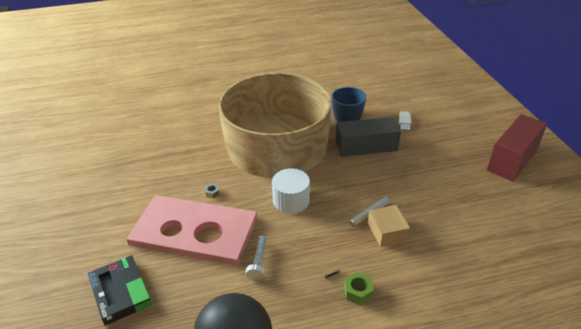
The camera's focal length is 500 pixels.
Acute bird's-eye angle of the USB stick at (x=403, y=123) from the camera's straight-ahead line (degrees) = 10
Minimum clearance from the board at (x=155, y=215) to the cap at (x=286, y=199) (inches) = 1
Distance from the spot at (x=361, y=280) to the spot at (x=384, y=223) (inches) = 3
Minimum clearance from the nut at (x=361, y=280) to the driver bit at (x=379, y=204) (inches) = 3
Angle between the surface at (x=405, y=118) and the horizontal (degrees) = 0
